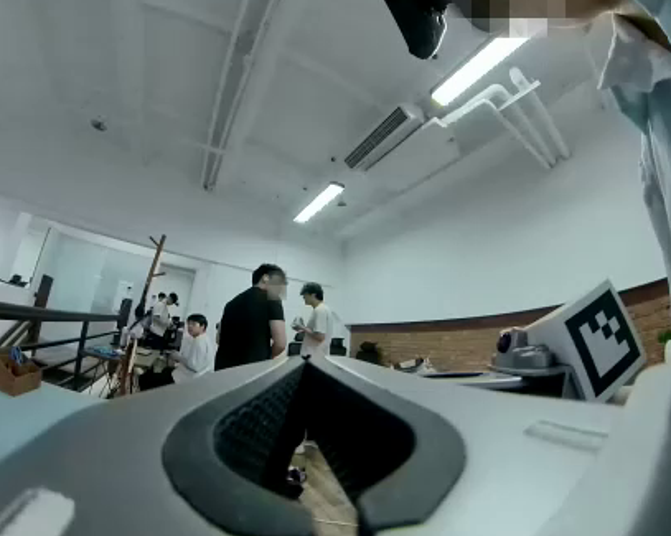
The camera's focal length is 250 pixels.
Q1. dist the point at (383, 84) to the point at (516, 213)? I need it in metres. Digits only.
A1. 2.06

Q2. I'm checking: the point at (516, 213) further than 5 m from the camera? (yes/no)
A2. No

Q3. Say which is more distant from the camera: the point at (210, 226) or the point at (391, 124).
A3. point at (210, 226)

